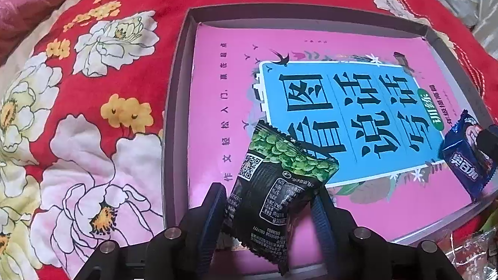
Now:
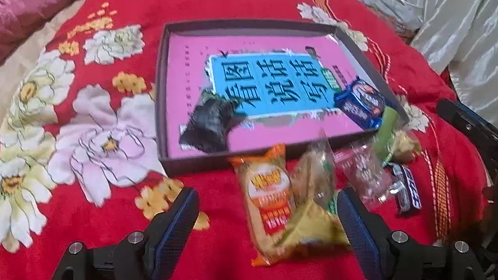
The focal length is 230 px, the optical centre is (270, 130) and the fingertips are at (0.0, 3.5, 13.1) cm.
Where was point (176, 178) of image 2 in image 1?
out of view
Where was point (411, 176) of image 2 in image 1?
out of view
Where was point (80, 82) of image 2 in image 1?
[61, 108]
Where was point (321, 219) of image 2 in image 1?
out of view
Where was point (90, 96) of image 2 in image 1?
[73, 132]
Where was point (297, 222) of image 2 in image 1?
out of view
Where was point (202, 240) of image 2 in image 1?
out of view
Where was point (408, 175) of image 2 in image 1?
out of view
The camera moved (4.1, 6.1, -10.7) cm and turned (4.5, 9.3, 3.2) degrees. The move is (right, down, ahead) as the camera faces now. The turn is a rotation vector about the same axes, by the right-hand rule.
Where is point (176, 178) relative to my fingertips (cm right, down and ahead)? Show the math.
Match in image 1: out of view, so can't triangulate
Depth ≈ 18.6 cm
Right of the camera ≈ -8.2 cm
Down from the camera ≈ 4.2 cm
Offset = (right, down, depth) − fingertips = (-8.2, 4.2, 18.6) − (0.0, 3.5, 13.1) = (-8.2, 0.7, 5.5) cm
Between the fingers? no
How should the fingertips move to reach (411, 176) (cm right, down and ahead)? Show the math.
Match in image 1: out of view, so can't triangulate
Depth ≈ 24.1 cm
Right of the camera ≈ 17.5 cm
Down from the camera ≈ 5.8 cm
Offset = (right, down, depth) − fingertips = (17.5, 5.8, 24.1) − (0.0, 3.5, 13.1) = (17.5, 2.3, 11.0) cm
Between the fingers? no
